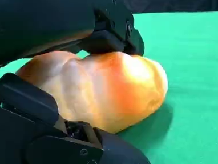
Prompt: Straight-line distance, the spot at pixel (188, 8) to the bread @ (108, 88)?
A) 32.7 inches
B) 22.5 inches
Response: A)

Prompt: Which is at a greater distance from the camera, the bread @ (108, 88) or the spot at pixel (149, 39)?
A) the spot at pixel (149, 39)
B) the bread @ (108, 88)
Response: A)

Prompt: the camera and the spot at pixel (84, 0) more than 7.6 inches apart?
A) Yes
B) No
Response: B)

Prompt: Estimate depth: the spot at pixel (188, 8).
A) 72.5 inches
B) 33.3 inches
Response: B)

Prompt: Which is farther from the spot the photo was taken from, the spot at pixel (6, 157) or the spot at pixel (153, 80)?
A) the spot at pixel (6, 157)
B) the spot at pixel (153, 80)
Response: B)

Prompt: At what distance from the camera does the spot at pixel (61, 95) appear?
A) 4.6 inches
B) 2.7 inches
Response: A)

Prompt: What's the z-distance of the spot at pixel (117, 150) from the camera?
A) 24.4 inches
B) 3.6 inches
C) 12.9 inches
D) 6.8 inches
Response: B)

